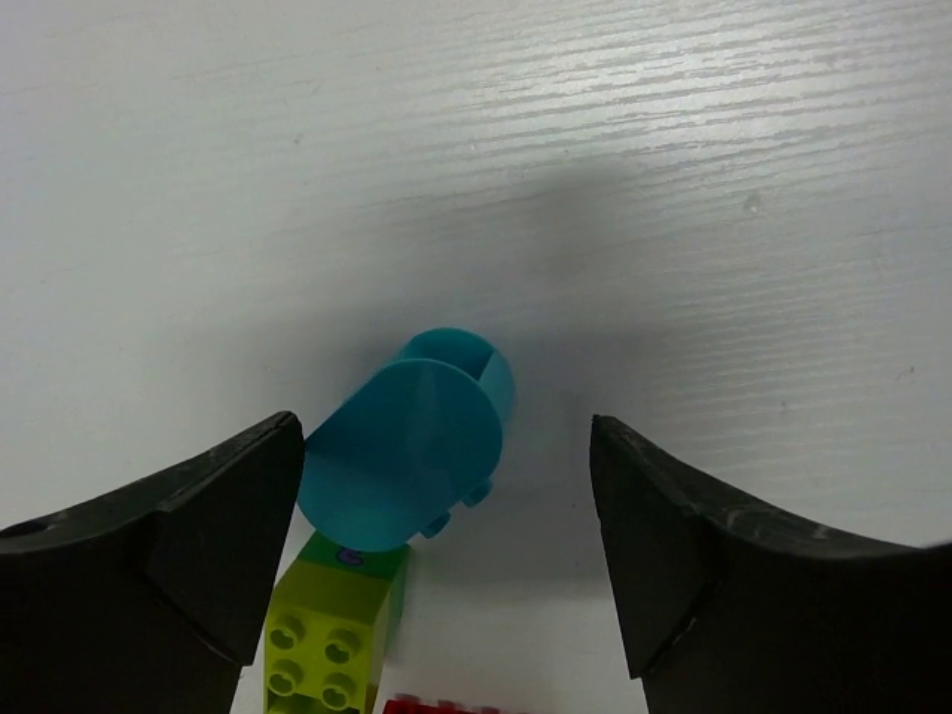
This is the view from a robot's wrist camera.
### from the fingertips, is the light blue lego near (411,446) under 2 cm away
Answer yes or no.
Yes

